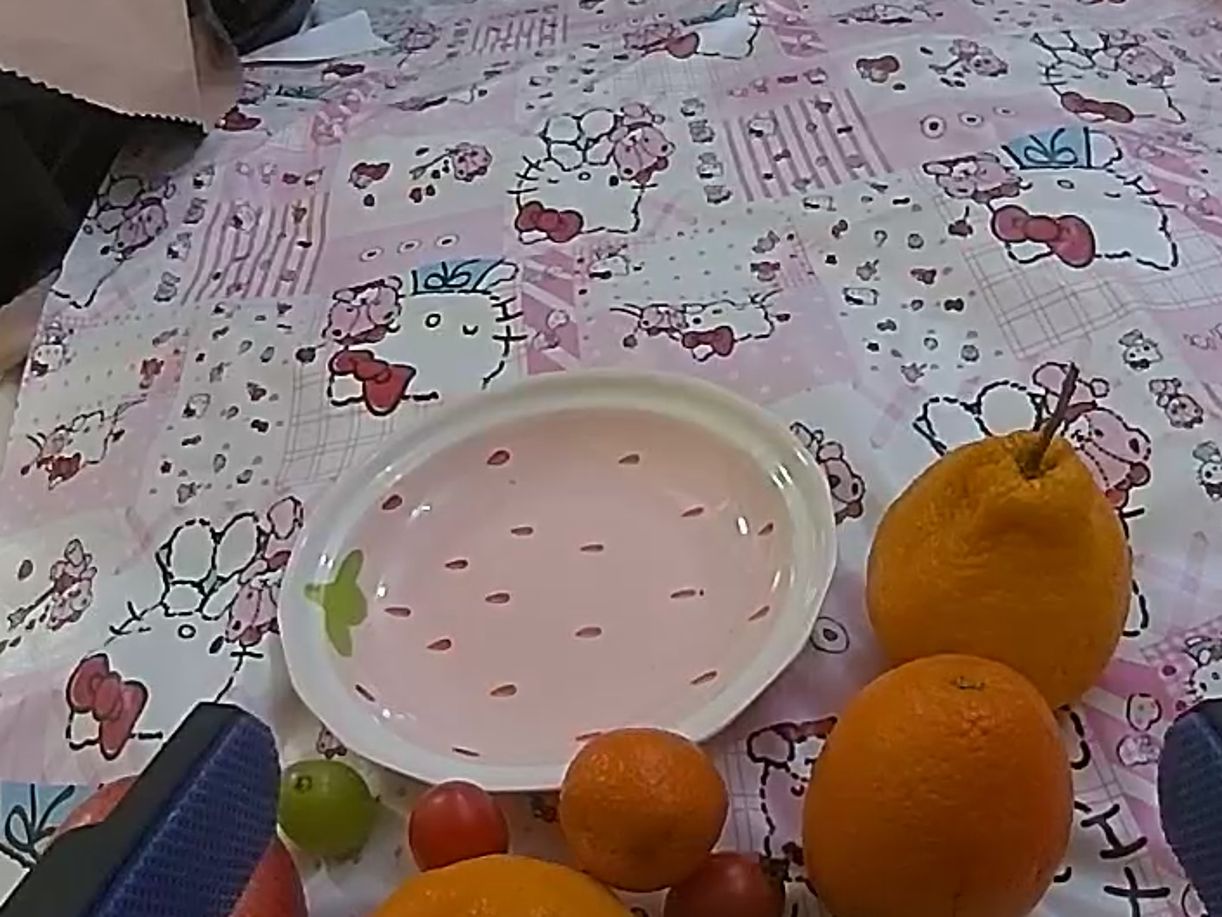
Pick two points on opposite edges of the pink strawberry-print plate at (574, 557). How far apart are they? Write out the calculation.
Real size ≈ 20.0 cm
Edge pixels: (288, 667), (826, 488)
Size in pixels = sqrt((826 - 288)^2 + (667 - 488)^2) = 567 px
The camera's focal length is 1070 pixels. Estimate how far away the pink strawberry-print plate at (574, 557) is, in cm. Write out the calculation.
Distance from the camera = focal length * real size / size in pixels = 1070 * 20.0 / 567 = 37.7 cm
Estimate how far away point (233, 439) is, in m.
0.470
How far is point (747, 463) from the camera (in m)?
0.408
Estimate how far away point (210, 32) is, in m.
0.741
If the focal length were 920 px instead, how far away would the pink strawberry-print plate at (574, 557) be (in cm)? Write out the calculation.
Distance from the camera = focal length * real size / size in pixels = 920 * 20.0 / 567 = 32.5 cm
